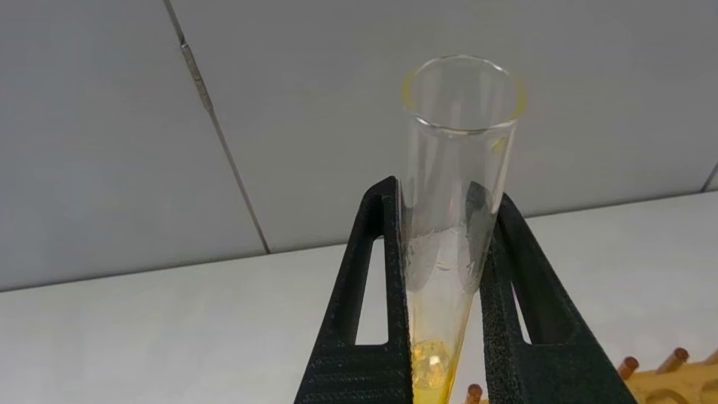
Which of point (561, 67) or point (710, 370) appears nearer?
point (710, 370)

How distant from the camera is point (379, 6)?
0.279 metres

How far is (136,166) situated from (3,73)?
9.0 cm

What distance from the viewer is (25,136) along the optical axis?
0.326 m

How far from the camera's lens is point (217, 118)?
0.327 meters

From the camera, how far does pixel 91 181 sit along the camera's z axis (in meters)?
0.359

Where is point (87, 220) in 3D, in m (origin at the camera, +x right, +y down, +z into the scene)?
(-0.208, 0.015, 0.389)

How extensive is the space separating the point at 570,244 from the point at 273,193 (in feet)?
0.834

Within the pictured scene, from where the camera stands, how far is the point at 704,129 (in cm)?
37.4

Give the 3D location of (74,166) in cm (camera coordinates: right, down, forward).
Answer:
(-19.5, -2.4, 34.8)

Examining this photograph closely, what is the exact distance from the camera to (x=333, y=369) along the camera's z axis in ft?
0.256

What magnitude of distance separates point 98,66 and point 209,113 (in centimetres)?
6.5

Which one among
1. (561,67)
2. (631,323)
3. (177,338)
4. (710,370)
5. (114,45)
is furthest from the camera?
(177,338)

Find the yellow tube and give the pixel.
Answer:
[455,245]

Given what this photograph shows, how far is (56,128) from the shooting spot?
32.3cm

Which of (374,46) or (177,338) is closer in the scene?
(374,46)

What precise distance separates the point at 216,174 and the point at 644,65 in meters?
0.315

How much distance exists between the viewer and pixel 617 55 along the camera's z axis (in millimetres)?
315
